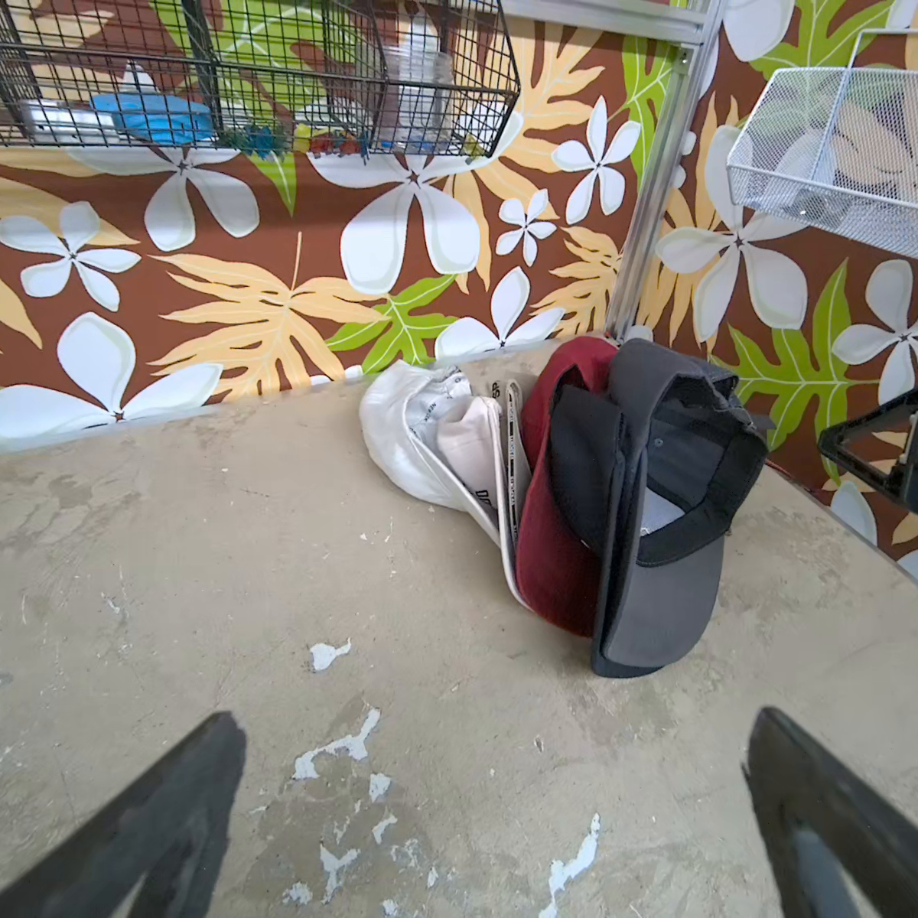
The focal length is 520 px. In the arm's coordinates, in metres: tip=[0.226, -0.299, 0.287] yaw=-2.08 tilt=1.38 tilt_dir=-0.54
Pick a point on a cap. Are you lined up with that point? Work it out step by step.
Cap: at (659, 510)
Going straight down, the gripper lands: below the picture
Gap right in the picture ~ 0.174 m
Gap up in the picture ~ 0.290 m
Picture right, in the arm's axes = (cos(yaw), sin(yaw)) = (cos(-2.08), sin(-2.08)) = (-0.487, -0.873)
Picture up, in the arm's axes = (-sin(yaw), cos(yaw)) = (0.873, -0.487)
Move = gap right * picture right + gap up * picture up = 0.174 * (-0.487, -0.873) + 0.290 * (0.873, -0.487) = (0.168, -0.293) m
Goal = tip + move = (0.226, -0.299) + (0.168, -0.293) = (0.394, -0.592) m
Distance to move = sqrt(0.168**2 + (-0.293)**2) = 0.338 m
Lined up (within 0.02 m)? 0.338 >= 0.02, so no
